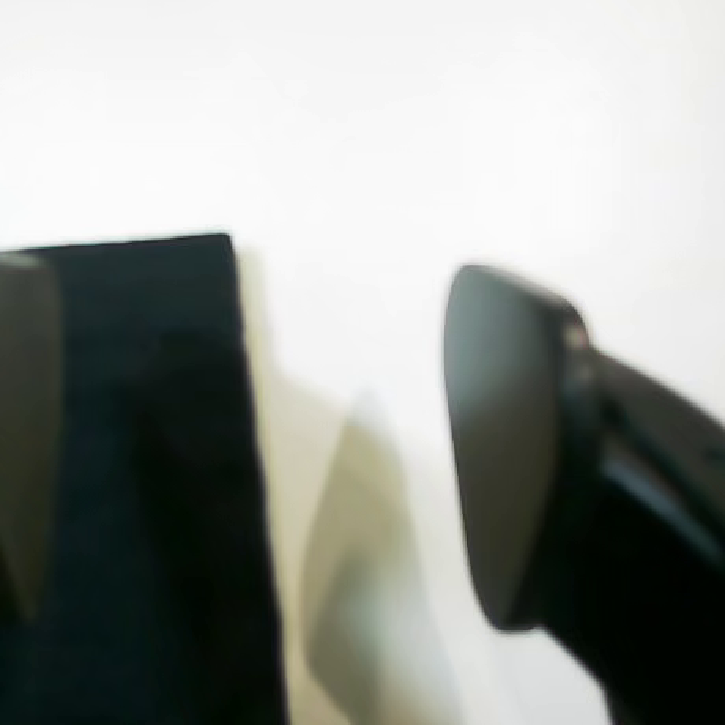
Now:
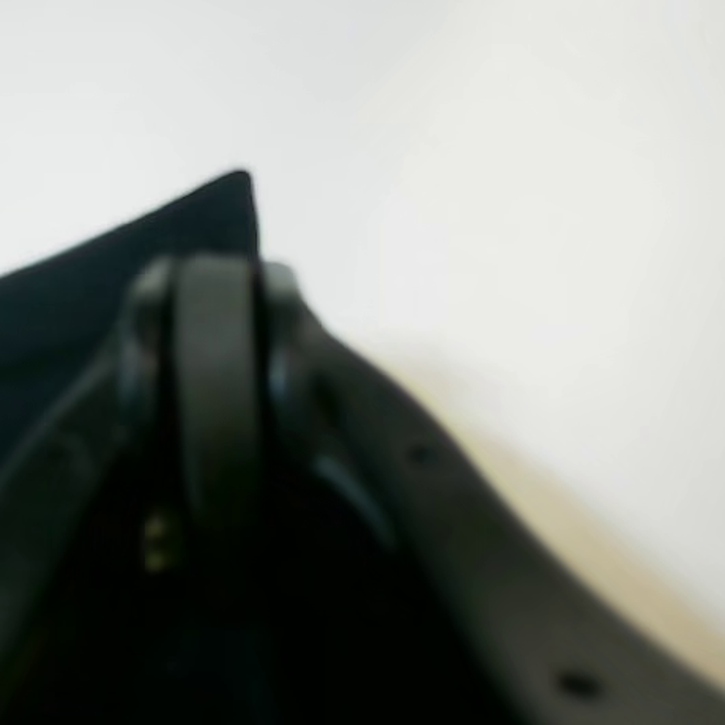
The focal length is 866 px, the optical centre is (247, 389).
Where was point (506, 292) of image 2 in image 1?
[371, 149]
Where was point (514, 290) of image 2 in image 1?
[380, 146]
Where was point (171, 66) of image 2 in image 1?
out of view
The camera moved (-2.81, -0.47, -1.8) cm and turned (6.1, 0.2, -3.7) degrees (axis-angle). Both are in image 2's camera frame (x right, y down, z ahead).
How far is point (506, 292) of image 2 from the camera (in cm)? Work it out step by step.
In image 1: (371, 149)
Lens distortion: small
Corrected for the turn = (371, 149) rotated by (-6.1, -0.2, 3.7) degrees = (377, 254)
Parallax in x = 377 − 506 = -129 px
Pixels from centre = 377 − 247 = 130 px
Depth = (focal length × move right − pixels from centre × move ahead) / parallax = (866 × (-2.81) − 130 × (-1.8)) / (-129) = (-2433.46 − (-234)) / (-129) = -2199.46 / (-129) = 17.1 cm
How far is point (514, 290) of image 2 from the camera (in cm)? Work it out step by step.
In image 1: (380, 146)
Lens distortion: small
Corrected for the turn = (380, 146) rotated by (-6.1, -0.2, 3.7) degrees = (386, 252)
Parallax in x = 386 − 514 = -128 px
Pixels from centre = 386 − 247 = 139 px
Depth = (focal length × move right − pixels from centre × move ahead) / parallax = (866 × (-2.81) − 139 × (-1.8)) / (-128) = (-2433.46 − (-250.2)) / (-128) = -2183.26 / (-128) = 17.1 cm
